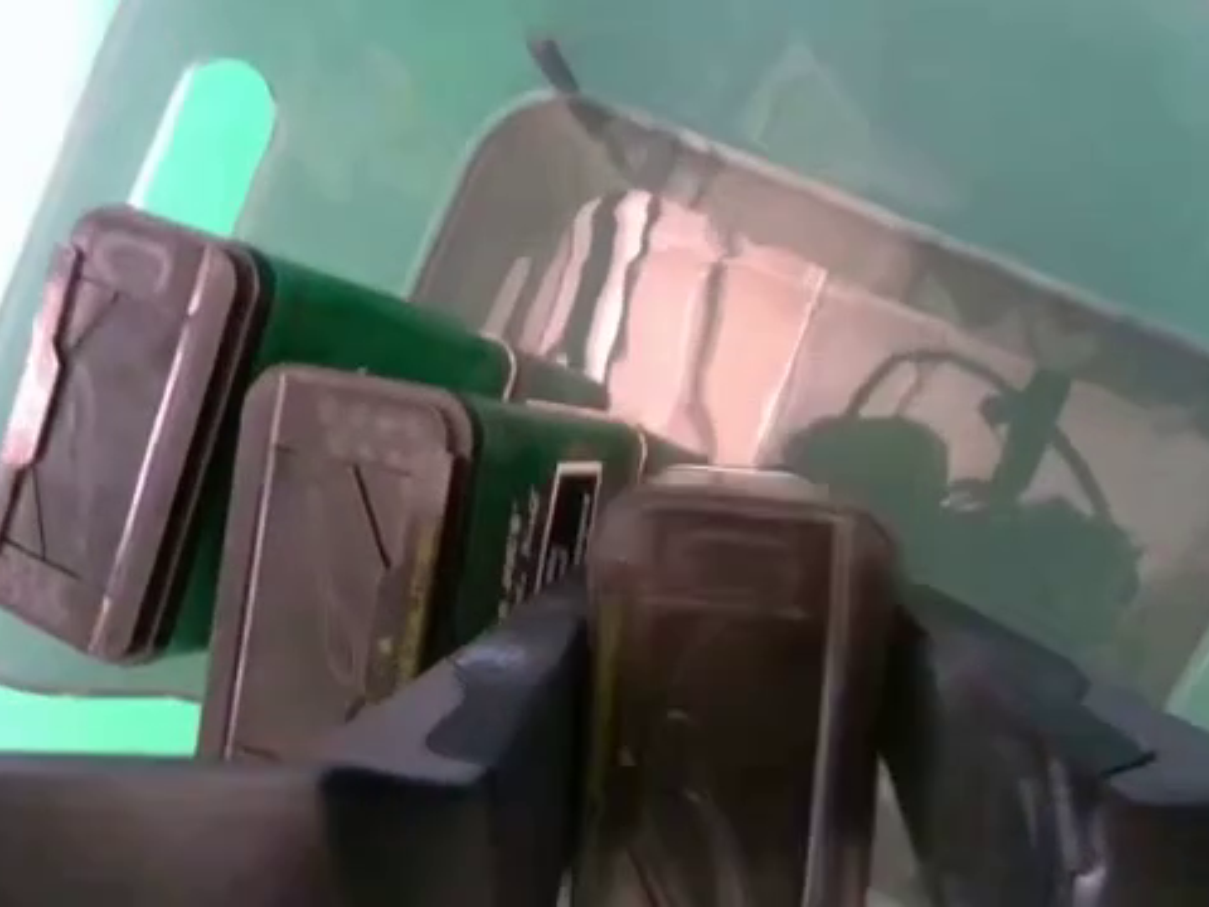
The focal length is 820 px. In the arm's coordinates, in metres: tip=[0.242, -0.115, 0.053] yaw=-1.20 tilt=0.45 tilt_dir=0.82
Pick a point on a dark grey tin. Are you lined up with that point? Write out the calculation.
Dark grey tin: at (734, 568)
Where the gripper would land: (709, 604)
Offset right in the picture: about 0.006 m
Offset up in the picture: about 0.006 m
Picture right, in the arm's axes = (cos(yaw), sin(yaw)) = (cos(-1.20), sin(-1.20)) = (0.362, -0.932)
Picture up, in the arm's axes = (-sin(yaw), cos(yaw)) = (0.932, 0.362)
Move = offset right * picture right + offset up * picture up = 0.006 * (0.362, -0.932) + 0.006 * (0.932, 0.362) = (0.008, -0.003) m
Target = tip + move = (0.242, -0.115) + (0.008, -0.003) = (0.250, -0.118) m
Length of the move = sqrt(0.008^2 + (-0.003)^2) = 0.009 m
Lined up (within 0.02 m)? 0.009 < 0.02, so yes
